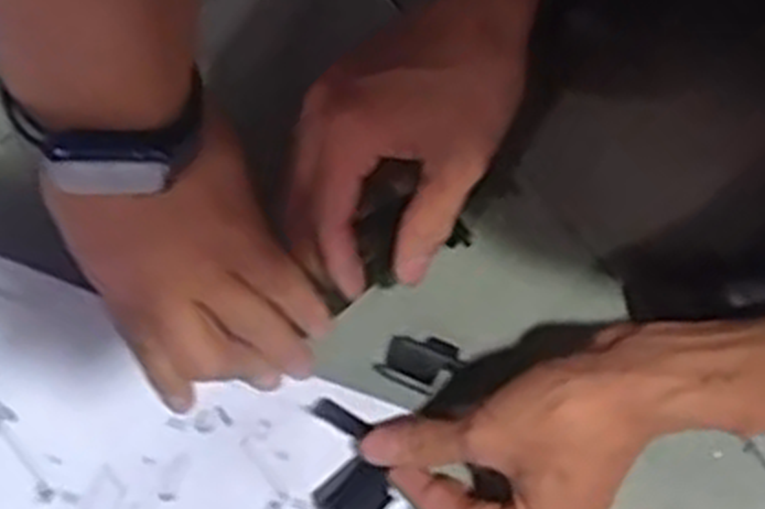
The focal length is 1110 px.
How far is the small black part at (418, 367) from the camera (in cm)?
56.3
